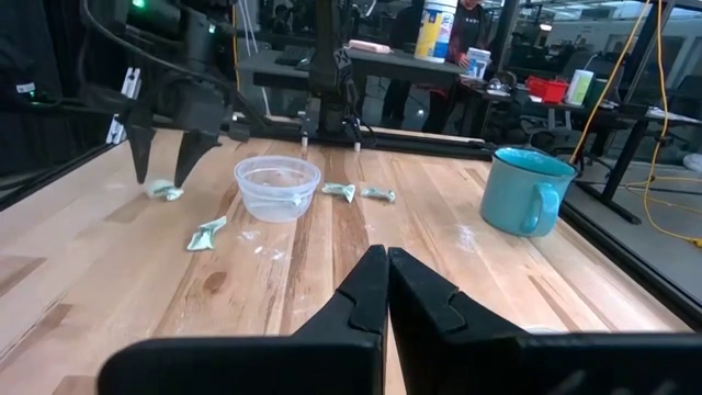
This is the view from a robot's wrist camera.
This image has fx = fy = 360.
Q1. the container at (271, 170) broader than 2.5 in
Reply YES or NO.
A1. YES.

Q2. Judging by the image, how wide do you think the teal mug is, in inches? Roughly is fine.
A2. Roughly 4 in.

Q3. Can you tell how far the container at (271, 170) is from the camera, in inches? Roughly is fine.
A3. Roughly 20 in.

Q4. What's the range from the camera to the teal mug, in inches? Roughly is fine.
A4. Roughly 18 in.

